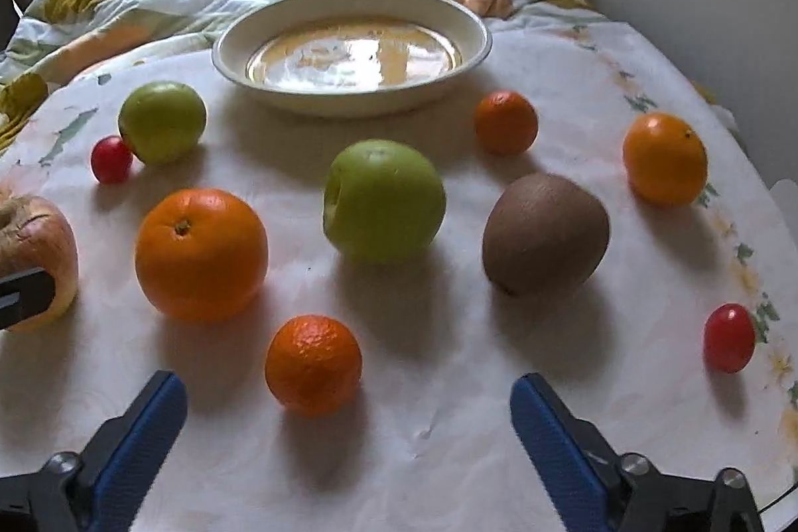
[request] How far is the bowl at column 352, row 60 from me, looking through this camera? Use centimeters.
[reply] Close to 27.8 cm.
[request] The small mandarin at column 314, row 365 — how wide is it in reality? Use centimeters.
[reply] Approximately 3.3 cm.
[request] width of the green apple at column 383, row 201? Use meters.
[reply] Probably around 0.052 m.
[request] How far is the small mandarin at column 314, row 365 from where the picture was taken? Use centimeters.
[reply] 12.9 cm.
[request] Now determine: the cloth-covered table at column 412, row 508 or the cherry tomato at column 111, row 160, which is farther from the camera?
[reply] The cherry tomato is more distant.
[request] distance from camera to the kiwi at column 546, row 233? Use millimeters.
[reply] Maybe 143 mm.
